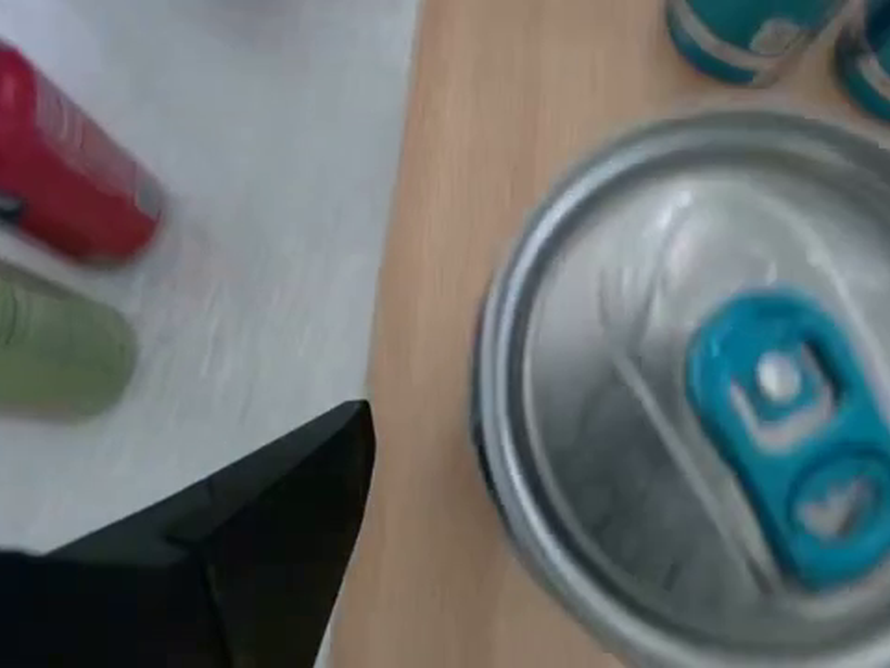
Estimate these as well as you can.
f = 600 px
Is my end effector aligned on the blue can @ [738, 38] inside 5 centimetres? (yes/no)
No.
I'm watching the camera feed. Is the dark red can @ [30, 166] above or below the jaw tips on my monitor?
Above.
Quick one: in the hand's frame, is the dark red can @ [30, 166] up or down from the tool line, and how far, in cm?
up 3.6
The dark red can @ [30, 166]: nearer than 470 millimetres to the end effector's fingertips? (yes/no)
Yes.
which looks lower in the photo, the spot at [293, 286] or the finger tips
The finger tips.
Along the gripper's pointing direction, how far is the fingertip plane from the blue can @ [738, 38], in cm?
11.6
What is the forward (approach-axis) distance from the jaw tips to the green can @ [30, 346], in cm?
12.1
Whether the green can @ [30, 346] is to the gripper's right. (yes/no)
No.
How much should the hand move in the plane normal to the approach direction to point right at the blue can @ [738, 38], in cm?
right 5.9 and up 7.7
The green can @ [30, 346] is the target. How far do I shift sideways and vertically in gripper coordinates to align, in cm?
left 20.4 and down 3.1
